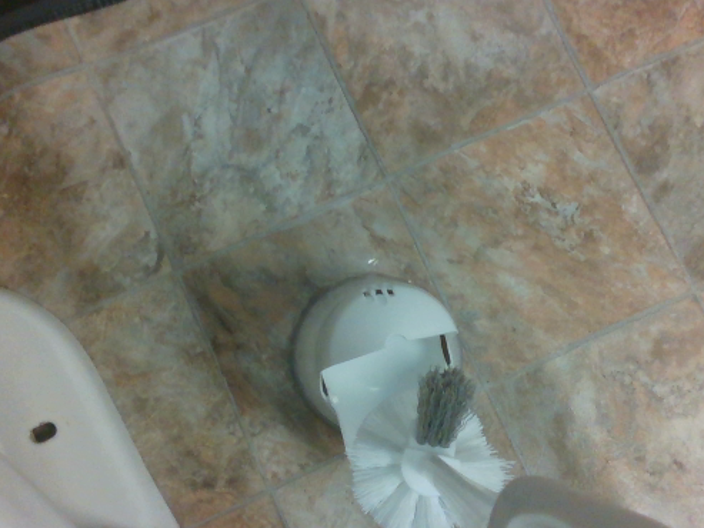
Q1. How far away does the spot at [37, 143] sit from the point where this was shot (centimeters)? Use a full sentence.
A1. From the lens, the spot at [37, 143] is about 75.1 cm away.

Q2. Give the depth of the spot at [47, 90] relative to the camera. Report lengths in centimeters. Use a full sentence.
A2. The spot at [47, 90] is at a depth of 75.7 cm.

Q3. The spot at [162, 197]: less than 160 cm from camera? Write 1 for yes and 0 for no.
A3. 1

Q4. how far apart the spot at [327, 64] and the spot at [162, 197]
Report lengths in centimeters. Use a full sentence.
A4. The direct distance between the spot at [327, 64] and the spot at [162, 197] works out to 18.8 cm.

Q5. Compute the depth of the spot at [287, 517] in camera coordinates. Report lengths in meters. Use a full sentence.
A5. The camera sees the spot at [287, 517] at a depth of 0.717 m.

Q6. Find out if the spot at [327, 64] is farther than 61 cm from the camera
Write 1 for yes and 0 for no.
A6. 1

